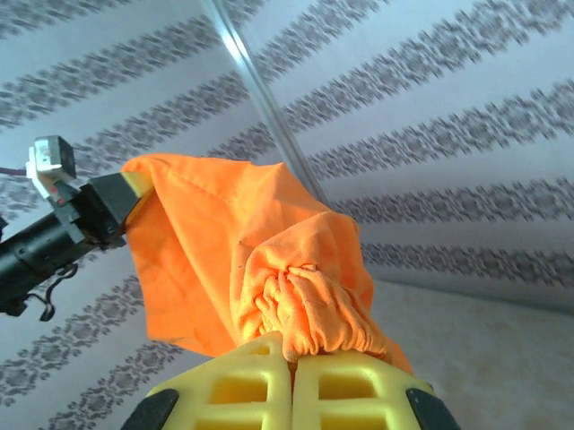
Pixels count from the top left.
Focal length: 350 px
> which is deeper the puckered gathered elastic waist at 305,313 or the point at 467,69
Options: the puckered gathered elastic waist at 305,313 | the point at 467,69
the point at 467,69
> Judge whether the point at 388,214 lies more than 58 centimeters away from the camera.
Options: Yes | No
Yes
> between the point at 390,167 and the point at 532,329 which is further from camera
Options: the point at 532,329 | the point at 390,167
the point at 390,167
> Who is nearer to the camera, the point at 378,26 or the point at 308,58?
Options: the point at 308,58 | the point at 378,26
the point at 378,26
